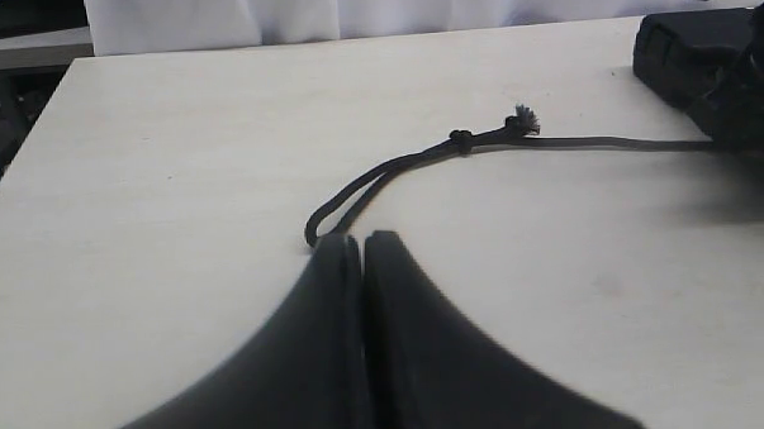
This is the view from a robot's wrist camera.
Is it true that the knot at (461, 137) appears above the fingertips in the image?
Yes
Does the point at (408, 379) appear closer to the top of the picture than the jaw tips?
No
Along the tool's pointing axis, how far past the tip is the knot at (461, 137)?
36 centimeters
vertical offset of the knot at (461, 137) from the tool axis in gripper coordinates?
Down 10 centimeters
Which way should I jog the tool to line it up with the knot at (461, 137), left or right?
Right
